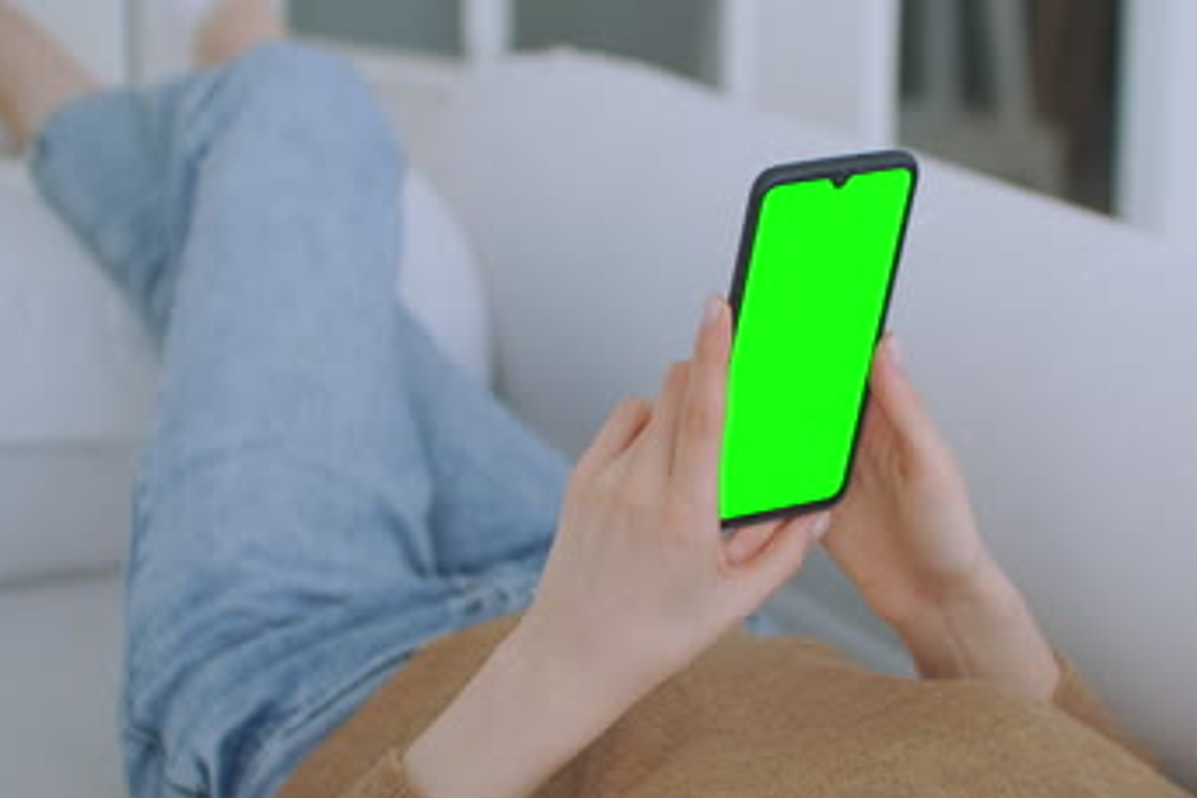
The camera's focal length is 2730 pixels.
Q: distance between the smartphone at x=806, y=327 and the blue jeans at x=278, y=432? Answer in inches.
Best guess: 17.3 inches.
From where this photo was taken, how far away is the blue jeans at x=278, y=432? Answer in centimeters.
About 143.1 centimeters.
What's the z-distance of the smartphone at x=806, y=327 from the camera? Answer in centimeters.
About 108.5 centimeters.
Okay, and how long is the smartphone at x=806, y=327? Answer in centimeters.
14.9 centimeters or so.
